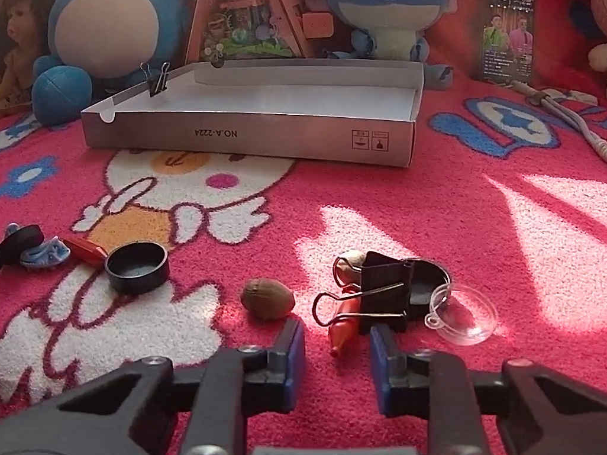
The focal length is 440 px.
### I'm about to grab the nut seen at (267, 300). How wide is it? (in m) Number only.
0.023

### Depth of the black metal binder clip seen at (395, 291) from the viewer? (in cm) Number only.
17.3

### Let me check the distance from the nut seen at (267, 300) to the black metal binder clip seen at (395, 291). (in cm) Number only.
5.4

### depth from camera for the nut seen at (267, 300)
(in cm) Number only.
18.3

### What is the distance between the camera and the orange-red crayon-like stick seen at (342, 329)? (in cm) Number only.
16.9

